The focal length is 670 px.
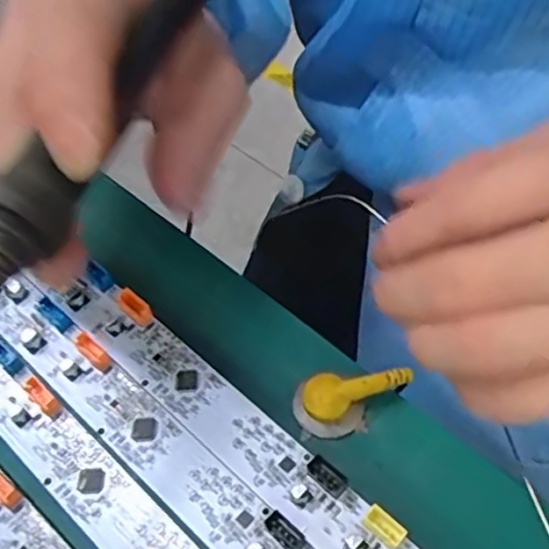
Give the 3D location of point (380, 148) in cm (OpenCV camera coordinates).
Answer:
(5.2, -5.9, 32.7)

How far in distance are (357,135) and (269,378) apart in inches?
5.76

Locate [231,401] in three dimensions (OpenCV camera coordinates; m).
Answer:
(-0.014, 0.043, 0.223)

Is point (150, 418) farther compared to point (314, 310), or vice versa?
point (314, 310)

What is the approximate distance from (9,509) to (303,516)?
0.094m

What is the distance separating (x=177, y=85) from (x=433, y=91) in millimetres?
141

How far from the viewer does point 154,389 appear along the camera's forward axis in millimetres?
228

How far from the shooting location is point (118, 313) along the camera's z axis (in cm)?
24.7

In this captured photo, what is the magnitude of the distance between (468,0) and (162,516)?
0.744 feet

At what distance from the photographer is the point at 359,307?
378 millimetres

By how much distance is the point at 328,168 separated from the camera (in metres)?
0.444

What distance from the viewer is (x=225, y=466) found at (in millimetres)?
209

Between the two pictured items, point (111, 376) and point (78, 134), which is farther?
point (111, 376)

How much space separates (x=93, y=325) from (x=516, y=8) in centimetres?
20.2

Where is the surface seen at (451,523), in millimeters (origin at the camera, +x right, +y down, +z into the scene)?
(58, 81, 207)

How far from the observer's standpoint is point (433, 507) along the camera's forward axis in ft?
0.688

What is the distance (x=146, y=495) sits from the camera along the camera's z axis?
0.678 feet

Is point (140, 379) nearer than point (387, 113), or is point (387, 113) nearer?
point (140, 379)

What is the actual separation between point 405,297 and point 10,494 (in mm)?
139

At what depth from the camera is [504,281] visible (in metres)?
0.182

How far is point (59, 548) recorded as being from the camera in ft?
0.657

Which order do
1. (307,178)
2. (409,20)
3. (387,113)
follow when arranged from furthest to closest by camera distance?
(307,178) → (387,113) → (409,20)

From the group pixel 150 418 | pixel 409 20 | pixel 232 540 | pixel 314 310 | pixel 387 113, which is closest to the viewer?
pixel 232 540
